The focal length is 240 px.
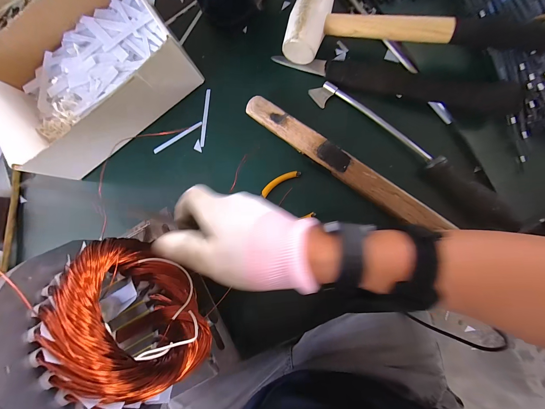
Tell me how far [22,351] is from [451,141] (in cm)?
40.2

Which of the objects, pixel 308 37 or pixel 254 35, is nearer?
pixel 308 37

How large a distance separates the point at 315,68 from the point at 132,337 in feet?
1.159

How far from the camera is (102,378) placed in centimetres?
14.6

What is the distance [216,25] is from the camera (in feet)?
1.125

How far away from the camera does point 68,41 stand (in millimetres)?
336

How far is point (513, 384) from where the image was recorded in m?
0.888

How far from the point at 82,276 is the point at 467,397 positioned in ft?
4.093

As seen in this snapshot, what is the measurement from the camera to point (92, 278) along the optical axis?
157 mm

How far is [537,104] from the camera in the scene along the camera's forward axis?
238mm

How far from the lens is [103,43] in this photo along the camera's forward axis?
0.326 metres

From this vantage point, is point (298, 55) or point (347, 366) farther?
point (347, 366)

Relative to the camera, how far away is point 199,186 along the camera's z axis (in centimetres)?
23.0

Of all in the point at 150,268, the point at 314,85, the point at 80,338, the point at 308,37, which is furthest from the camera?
the point at 314,85

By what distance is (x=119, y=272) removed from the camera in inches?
8.82

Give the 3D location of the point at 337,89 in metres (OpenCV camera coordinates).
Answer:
(0.079, -0.139, 0.292)

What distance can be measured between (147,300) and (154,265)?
3.5cm

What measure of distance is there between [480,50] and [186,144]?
362 millimetres

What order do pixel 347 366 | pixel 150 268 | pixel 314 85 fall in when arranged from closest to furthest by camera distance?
pixel 150 268 → pixel 314 85 → pixel 347 366

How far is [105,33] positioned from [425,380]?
2.230 ft

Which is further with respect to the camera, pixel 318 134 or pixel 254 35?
pixel 254 35

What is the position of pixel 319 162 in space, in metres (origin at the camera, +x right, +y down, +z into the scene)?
(0.054, -0.049, 0.279)

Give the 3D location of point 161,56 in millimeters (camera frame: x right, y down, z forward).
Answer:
(-123, -163, 267)
